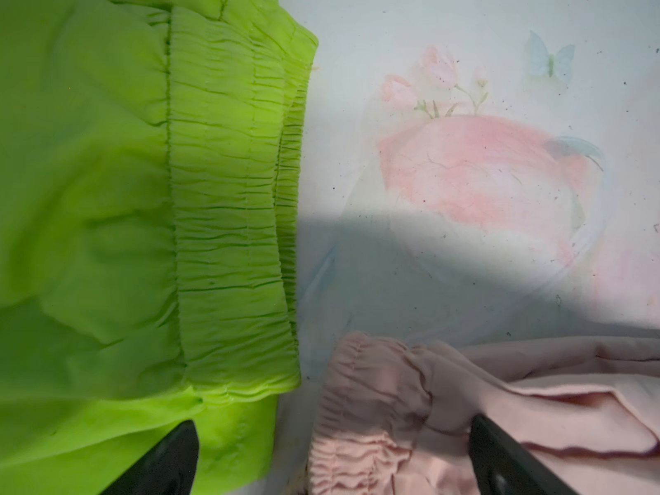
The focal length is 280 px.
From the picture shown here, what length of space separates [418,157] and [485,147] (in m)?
0.055

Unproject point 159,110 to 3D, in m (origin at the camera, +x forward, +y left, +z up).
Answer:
(0.116, 0.068, 0.051)

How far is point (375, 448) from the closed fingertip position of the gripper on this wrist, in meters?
0.036

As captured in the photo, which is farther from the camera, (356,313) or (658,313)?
(658,313)

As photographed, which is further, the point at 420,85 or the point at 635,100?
the point at 635,100

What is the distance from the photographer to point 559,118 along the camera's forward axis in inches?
8.74

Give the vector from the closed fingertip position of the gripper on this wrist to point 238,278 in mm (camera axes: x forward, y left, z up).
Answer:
(39, 43, 43)

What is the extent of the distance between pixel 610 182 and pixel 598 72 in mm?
85

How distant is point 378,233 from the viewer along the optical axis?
185 millimetres

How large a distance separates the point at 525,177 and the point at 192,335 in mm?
241

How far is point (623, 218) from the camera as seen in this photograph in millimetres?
224

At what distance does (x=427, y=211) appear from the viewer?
19.3 cm

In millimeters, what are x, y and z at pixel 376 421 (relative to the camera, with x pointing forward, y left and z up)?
(113, -20, -69)

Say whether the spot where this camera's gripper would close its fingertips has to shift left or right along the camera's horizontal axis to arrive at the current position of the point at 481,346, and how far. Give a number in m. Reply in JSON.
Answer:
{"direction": "right", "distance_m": 0.101}

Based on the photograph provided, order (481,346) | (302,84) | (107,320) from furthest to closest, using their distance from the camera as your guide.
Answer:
(481,346) > (302,84) > (107,320)

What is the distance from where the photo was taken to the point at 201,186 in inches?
4.91

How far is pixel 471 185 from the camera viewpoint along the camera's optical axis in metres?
0.201

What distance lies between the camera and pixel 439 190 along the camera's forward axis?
196mm

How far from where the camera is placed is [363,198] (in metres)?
0.185

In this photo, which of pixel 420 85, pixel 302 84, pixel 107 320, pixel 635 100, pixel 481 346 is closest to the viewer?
pixel 107 320

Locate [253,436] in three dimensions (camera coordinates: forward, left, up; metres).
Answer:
(0.145, 0.041, -0.096)

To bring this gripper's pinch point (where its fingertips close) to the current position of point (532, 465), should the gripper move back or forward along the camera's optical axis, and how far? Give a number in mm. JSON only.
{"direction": "back", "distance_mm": 25}

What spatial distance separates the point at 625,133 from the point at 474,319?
0.201 metres

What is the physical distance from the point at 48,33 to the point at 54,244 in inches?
2.98

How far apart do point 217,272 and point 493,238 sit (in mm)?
185

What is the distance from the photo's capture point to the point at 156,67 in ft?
0.379
